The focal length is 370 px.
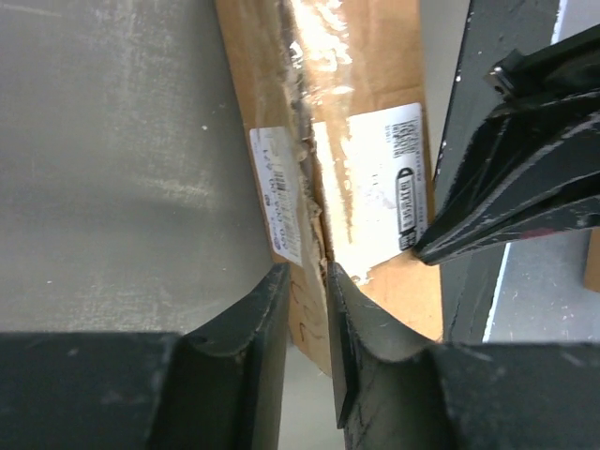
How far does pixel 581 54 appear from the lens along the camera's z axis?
0.135 m

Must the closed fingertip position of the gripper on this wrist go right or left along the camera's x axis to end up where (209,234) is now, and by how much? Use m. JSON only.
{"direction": "left", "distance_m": 0.056}

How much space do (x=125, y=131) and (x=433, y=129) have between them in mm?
225

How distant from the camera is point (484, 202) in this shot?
0.163m

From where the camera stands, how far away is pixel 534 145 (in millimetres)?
162

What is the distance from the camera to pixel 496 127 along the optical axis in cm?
18.1

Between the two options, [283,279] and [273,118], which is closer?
[283,279]

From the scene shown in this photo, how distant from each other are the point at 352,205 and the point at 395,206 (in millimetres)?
28

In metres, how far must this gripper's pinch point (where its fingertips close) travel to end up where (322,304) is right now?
0.038

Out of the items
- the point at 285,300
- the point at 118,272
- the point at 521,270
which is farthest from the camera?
the point at 521,270

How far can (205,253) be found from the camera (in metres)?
0.213

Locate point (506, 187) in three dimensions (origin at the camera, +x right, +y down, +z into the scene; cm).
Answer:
(8.3, -1.6, 15.0)

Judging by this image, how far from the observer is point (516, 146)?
0.552 feet

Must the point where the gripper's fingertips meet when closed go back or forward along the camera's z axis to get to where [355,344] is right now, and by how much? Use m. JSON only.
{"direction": "back", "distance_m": 0.078}

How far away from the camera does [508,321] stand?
1.289 ft

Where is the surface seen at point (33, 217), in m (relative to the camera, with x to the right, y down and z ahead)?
(-0.126, -0.004, 0.168)

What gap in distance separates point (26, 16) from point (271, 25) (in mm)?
105

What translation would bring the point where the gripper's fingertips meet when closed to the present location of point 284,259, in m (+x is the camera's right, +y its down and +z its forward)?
(-0.013, 0.000, 0.063)

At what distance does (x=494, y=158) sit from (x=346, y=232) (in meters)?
0.078

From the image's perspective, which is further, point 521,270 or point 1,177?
point 521,270

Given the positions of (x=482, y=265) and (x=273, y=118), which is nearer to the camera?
(x=273, y=118)

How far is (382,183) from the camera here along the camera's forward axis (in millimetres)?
178

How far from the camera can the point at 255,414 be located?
0.209 ft

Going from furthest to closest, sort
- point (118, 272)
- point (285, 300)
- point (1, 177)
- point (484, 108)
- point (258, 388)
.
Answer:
point (484, 108)
point (118, 272)
point (1, 177)
point (285, 300)
point (258, 388)

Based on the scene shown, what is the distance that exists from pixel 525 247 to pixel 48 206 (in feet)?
1.367

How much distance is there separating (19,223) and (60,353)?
0.562ft

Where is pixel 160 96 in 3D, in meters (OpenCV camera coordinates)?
(-0.074, -0.066, 0.187)
